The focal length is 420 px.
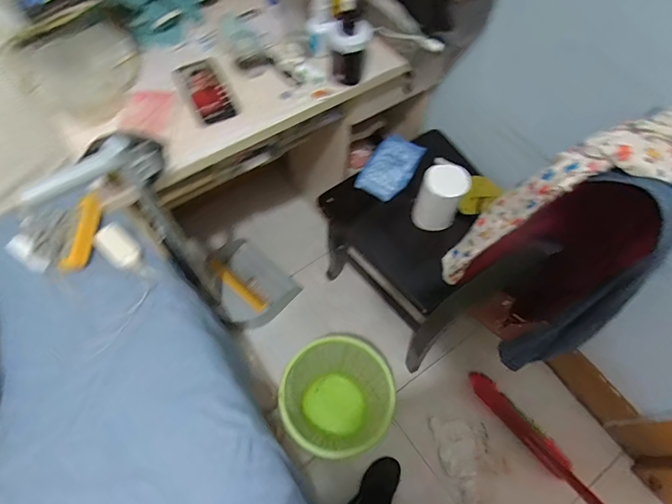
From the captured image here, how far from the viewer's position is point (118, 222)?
0.956 meters

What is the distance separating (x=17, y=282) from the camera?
0.902 metres

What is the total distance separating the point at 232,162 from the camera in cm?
82.5

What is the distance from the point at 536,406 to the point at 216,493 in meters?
1.145

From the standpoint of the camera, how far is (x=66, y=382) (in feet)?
2.757

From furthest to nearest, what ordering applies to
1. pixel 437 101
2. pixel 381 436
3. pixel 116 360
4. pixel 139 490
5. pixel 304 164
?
pixel 304 164 > pixel 437 101 > pixel 381 436 > pixel 116 360 > pixel 139 490

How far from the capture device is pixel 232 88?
2.686 ft

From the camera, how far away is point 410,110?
1252mm

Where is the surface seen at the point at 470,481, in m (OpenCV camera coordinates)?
(0.378, 0.645, 1.181)

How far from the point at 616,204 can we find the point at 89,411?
952 millimetres

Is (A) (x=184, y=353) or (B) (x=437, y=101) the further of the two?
(B) (x=437, y=101)

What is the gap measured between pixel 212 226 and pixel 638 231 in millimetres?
1525

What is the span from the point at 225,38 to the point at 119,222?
1.528ft

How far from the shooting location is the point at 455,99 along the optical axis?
1323mm

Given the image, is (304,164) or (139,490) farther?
(304,164)

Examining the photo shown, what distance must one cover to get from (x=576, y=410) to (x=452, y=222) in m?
0.860

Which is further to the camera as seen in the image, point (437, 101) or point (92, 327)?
point (437, 101)

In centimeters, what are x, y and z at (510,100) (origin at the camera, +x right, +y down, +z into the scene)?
(46.9, -40.5, 112.7)

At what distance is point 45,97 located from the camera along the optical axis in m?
0.775

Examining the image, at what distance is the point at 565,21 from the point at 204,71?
2.159 ft

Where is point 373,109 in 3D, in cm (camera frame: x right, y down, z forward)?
(10.0, -37.6, 110.8)

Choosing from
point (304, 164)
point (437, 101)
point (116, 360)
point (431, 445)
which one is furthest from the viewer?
point (304, 164)

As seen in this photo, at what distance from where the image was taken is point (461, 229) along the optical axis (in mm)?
1066
